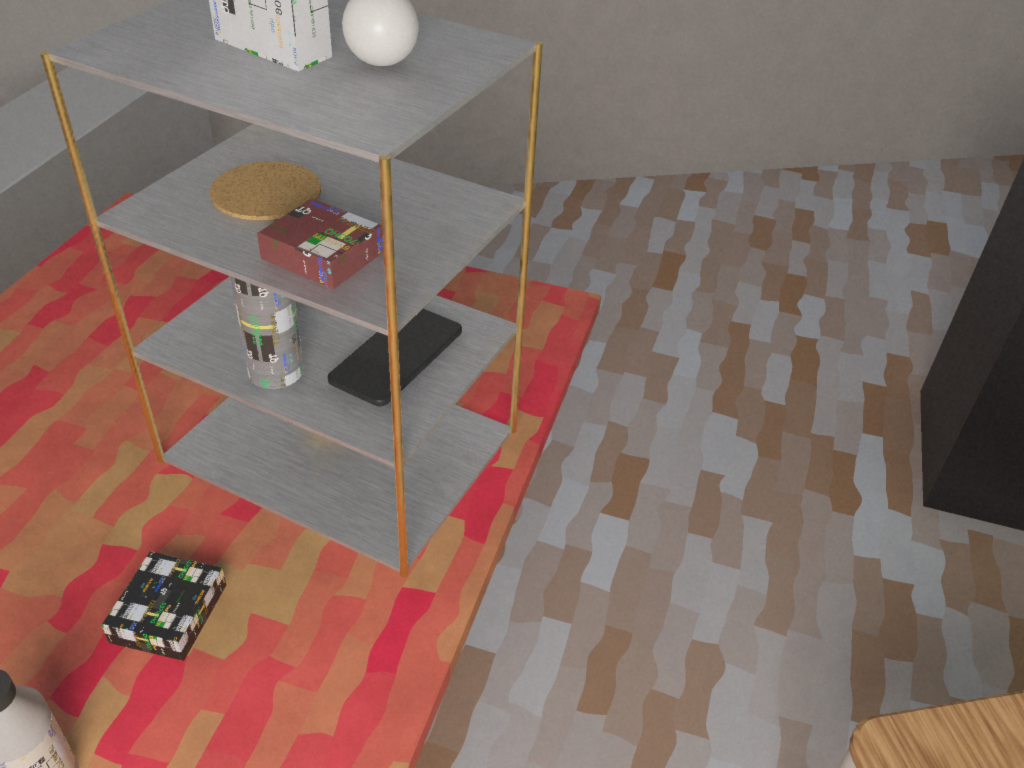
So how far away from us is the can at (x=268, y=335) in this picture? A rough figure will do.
86 centimeters.
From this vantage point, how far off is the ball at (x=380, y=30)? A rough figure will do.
71 centimeters.
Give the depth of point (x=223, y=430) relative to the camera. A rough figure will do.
108 centimeters.
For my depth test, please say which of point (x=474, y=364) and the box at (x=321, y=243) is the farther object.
Point (x=474, y=364).
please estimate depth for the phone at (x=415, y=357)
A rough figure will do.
95 centimeters.
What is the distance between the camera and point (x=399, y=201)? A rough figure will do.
89 centimeters.
